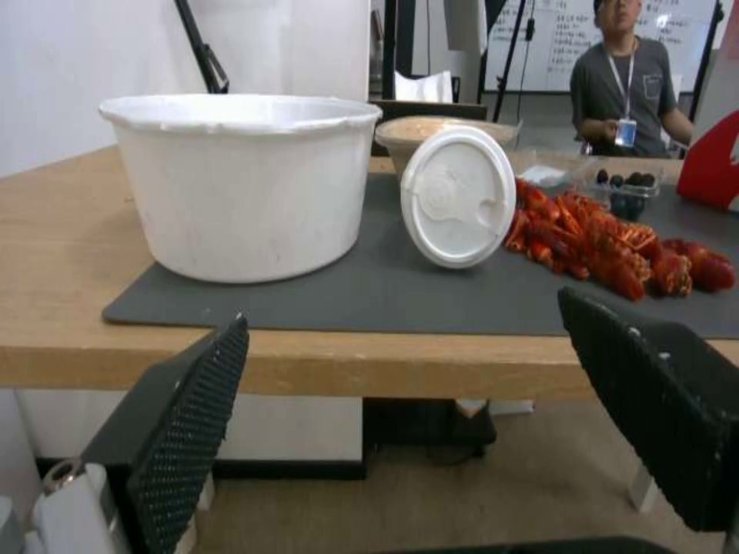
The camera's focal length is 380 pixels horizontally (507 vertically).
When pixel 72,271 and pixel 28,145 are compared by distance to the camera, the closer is pixel 72,271.
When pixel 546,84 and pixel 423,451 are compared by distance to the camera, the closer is pixel 423,451.
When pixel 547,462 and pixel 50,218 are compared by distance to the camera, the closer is pixel 50,218.
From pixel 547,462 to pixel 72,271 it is 1294 mm.
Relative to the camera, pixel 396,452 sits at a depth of 1219 mm.
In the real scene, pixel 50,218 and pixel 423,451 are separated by 1079 mm, point to point.
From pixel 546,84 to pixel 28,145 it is 2656 mm.
